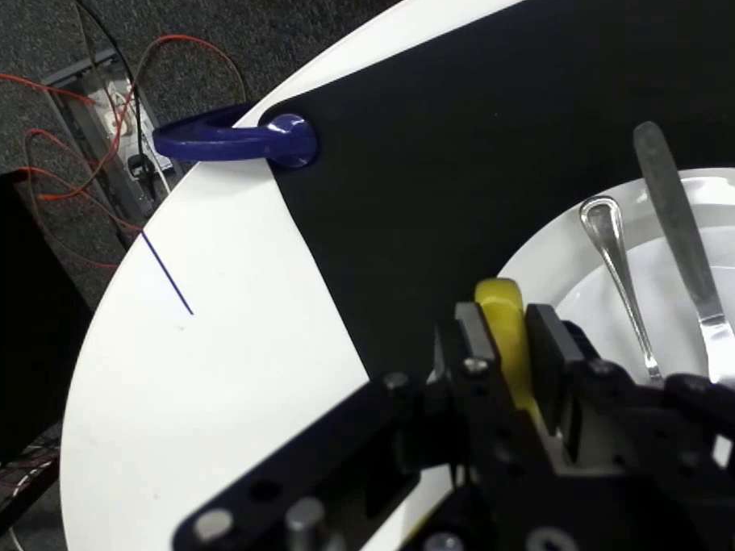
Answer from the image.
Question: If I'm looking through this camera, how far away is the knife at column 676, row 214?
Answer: 25.9 centimetres

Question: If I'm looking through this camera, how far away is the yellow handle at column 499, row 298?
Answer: 16.6 centimetres

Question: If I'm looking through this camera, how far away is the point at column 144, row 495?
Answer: 48.5 centimetres

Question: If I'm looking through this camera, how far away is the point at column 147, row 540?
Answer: 51.2 centimetres

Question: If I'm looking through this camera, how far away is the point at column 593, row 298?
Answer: 29.9 centimetres

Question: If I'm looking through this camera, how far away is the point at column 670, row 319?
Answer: 29.7 centimetres

